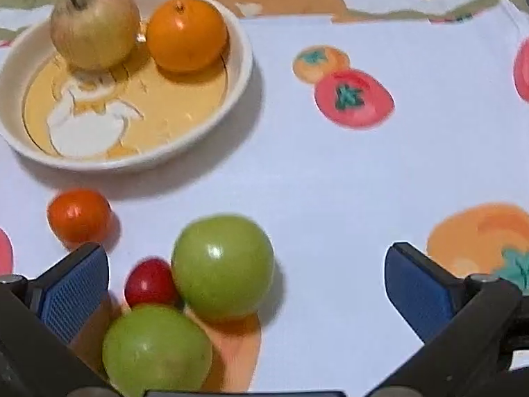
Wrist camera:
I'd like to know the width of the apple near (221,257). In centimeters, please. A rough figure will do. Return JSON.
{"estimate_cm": 5}

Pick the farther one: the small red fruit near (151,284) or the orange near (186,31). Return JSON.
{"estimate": "orange"}

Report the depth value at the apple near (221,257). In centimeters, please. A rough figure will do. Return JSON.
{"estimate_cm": 25}

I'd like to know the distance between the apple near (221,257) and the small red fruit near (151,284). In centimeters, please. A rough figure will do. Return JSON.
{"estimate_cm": 4}

